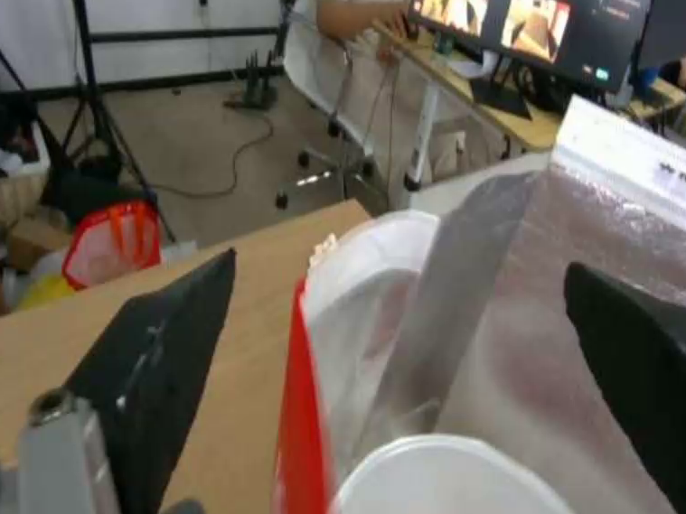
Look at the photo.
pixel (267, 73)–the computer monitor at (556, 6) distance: 88.3 in
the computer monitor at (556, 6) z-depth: 46.5 in
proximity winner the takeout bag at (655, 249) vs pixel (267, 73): the takeout bag at (655, 249)
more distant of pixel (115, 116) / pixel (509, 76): pixel (115, 116)
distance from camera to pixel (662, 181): 10.2 in
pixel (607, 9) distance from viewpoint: 46.0 in
